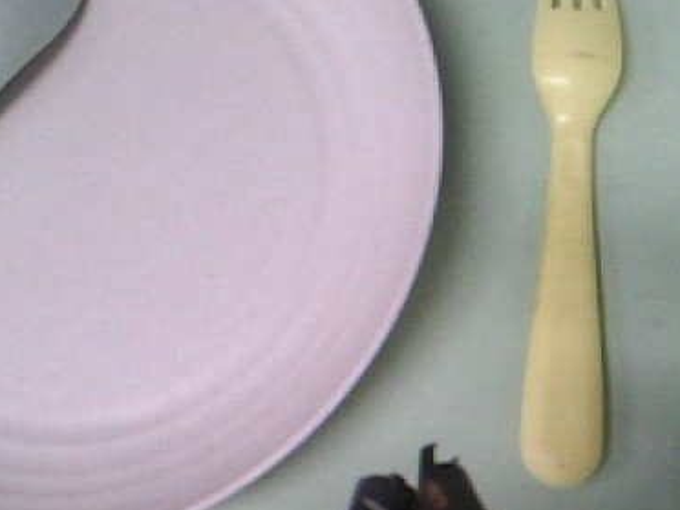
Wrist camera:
How far into the scene is the surface at 95,39, counting from the camera? In cm, please. No need to be exact. Just the number.
30
Identify whichever of the surface at 156,46 and the surface at 673,302 lies farther from the camera.
surface at 156,46
Please report the distance between the lens and the surface at 276,53. In cm, please. No need to be exact. Just the number.
29
Could you estimate how far the surface at 648,163 is from the camera? In cm, please. No need to be exact. Just the number.
26
In this image, is the surface at 604,99 over 20cm away from the camera? (yes/no)
yes
How far back from the lens is the surface at 238,72? In cm, please. No need to be exact. Just the number.
29
Estimate the distance that separates the surface at 604,99 and the surface at 673,302. In cm, please. No need to be exact. Just the number.
6
